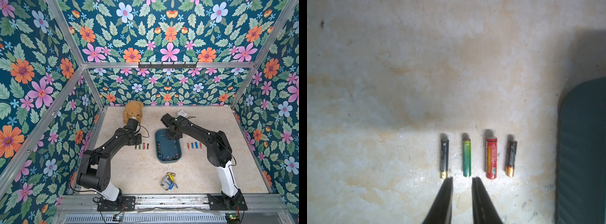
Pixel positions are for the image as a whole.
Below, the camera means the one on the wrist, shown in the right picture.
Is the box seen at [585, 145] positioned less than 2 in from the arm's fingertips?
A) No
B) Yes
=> A
